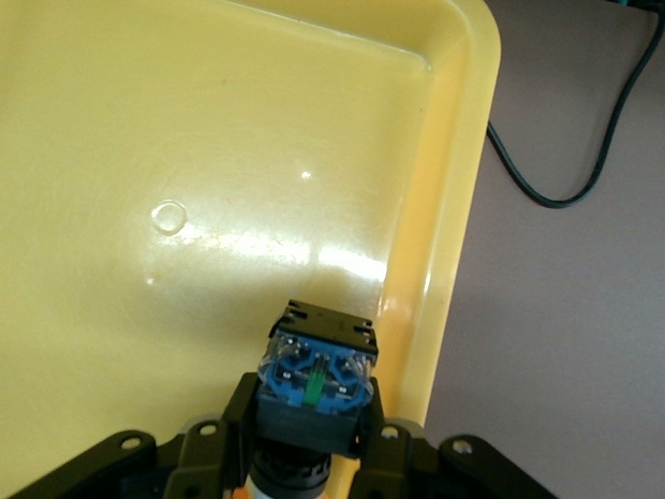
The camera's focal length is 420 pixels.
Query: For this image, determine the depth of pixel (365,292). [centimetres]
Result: 20.3 centimetres from the camera.
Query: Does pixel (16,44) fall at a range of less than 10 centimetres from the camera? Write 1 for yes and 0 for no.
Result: 0
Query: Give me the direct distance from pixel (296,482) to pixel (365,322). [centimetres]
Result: 5.8 centimetres or so.
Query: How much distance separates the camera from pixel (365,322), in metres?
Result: Pixel (365,322) sits about 0.156 metres away.
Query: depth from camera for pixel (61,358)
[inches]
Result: Estimated at 7.5 inches.
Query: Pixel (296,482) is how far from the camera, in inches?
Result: Maybe 5.3 inches.
